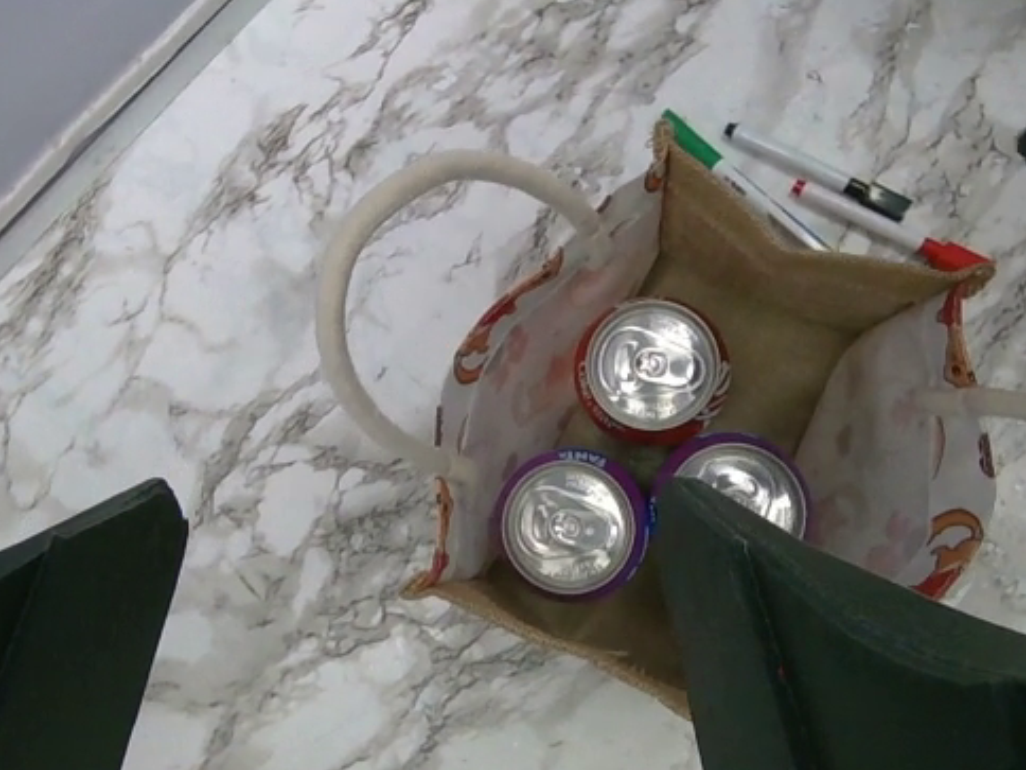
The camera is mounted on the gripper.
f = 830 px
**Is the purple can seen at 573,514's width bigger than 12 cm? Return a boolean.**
False

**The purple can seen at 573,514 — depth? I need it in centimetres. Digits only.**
34

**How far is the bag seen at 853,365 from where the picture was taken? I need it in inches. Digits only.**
15

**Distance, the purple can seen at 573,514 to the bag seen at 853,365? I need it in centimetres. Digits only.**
16

